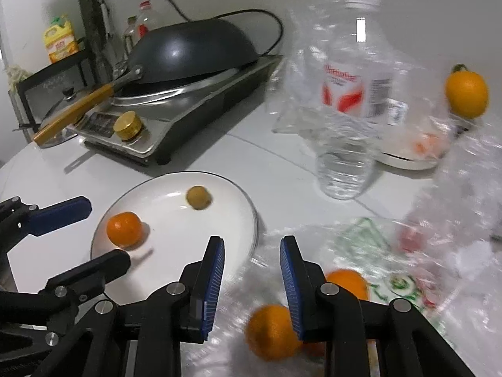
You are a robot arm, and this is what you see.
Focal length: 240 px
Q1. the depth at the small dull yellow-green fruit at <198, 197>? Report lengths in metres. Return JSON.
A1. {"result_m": 0.261}

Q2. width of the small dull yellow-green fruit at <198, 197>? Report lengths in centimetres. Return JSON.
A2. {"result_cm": 2.9}

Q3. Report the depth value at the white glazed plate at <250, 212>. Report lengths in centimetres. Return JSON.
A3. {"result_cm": 23.1}

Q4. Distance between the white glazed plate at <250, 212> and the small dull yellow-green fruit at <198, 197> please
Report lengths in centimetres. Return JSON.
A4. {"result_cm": 6.6}

